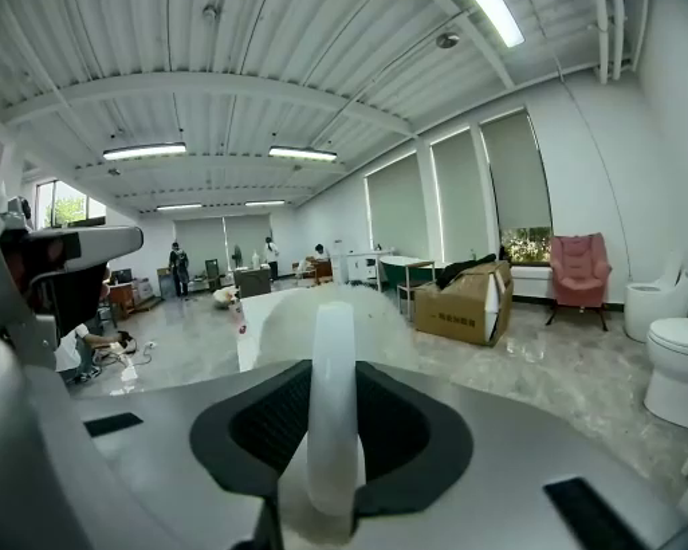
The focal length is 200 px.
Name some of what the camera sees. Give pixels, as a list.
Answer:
- handle (334,395)

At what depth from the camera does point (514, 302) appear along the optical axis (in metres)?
2.309

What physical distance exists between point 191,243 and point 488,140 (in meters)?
6.850

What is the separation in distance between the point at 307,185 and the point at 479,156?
4.496 metres

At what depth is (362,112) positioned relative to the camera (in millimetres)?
2278

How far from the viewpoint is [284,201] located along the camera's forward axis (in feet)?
17.546

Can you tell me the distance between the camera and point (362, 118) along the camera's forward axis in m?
2.346

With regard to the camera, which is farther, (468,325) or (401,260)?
(401,260)

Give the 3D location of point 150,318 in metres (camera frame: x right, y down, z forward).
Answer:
(-3.924, 0.956, 3.150)

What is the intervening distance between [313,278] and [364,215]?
2174 millimetres

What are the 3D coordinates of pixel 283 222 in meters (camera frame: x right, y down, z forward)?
(-1.690, -1.480, 5.409)

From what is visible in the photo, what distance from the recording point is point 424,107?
236.7cm

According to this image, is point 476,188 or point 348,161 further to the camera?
point 348,161

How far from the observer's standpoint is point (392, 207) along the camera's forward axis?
12.846 feet

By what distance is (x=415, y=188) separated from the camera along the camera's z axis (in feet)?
11.176

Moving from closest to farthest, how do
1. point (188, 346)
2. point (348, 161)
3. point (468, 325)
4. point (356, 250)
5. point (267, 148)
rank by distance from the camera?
point (468, 325) < point (188, 346) < point (267, 148) < point (348, 161) < point (356, 250)

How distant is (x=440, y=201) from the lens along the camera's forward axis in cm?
309.1

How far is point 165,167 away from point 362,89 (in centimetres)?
340.7
